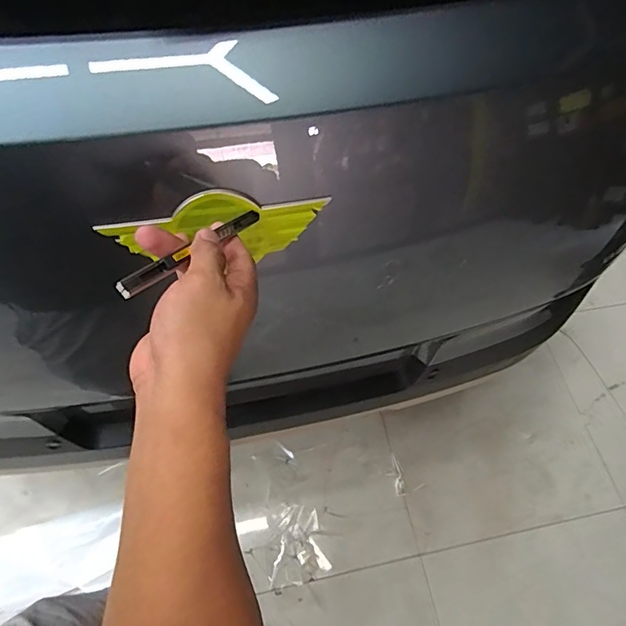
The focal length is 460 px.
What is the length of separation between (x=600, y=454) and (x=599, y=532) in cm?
21.0

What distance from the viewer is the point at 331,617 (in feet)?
3.56

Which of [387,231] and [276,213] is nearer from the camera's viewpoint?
[276,213]

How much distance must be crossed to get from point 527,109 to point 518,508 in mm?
990

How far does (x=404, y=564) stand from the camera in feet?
3.77

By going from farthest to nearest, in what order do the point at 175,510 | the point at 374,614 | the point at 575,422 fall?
the point at 575,422, the point at 374,614, the point at 175,510

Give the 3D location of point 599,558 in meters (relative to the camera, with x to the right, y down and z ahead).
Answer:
(0.724, 0.620, 1.173)

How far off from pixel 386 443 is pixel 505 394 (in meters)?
0.37

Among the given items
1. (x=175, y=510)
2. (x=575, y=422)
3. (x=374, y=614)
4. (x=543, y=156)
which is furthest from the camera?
(x=575, y=422)

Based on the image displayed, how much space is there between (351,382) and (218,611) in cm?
56.3

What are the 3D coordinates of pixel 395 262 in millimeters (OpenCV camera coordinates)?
(133, -82, 752)

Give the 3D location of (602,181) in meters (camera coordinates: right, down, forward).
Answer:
(0.439, -0.199, 0.704)

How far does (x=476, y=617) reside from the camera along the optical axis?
3.611 feet

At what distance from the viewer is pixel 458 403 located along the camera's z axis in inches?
51.47

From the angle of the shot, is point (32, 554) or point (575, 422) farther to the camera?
point (575, 422)

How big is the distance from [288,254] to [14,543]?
3.407 feet

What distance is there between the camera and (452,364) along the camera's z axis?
81.5 cm

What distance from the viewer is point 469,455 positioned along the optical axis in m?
1.26

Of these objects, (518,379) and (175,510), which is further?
(518,379)

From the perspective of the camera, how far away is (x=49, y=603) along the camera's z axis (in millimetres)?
628

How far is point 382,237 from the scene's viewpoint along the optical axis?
2.431ft

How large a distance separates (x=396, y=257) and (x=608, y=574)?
1039 millimetres

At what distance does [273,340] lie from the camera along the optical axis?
2.439 ft
